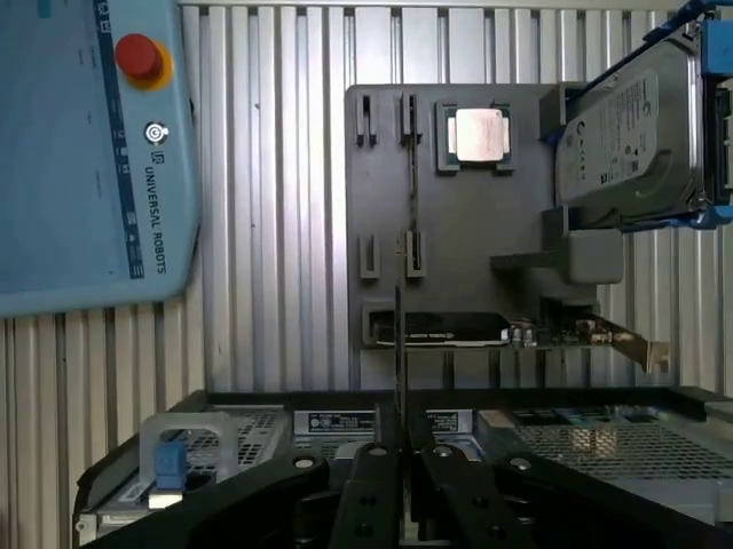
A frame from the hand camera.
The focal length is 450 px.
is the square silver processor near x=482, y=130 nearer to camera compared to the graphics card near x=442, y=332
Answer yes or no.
no
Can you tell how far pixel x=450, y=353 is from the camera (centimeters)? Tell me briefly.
The camera sees pixel x=450, y=353 at a depth of 38.0 centimeters.
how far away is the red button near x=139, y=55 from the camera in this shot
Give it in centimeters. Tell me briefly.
The range from the camera to the red button near x=139, y=55 is 30.7 centimeters.
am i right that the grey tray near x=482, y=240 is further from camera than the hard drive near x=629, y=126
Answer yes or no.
yes
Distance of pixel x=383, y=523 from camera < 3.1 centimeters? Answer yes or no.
no
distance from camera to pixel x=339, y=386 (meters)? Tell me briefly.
In camera coordinates, pixel x=339, y=386 has a depth of 0.373 meters.
